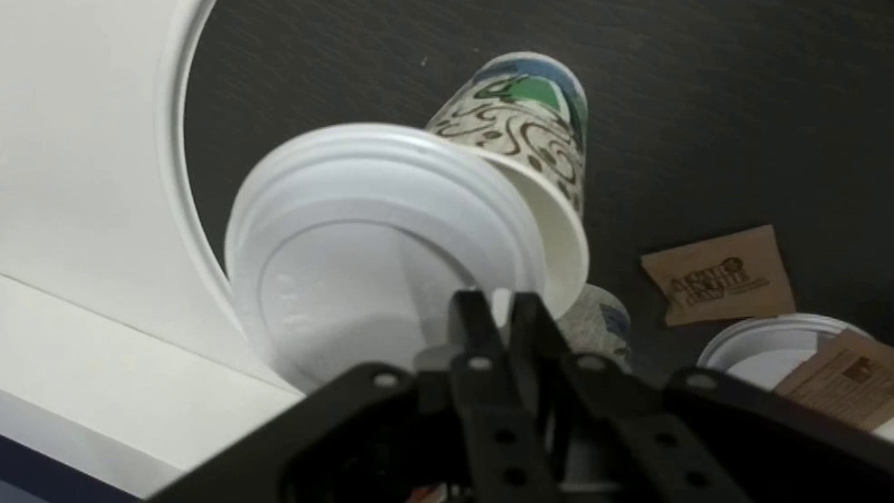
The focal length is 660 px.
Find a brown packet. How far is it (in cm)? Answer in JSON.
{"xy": [721, 279], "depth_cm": 32.5}
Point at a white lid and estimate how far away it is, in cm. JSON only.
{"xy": [379, 222], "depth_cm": 16.3}
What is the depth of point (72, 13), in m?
0.405
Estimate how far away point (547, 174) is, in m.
0.222
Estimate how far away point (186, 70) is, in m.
0.391
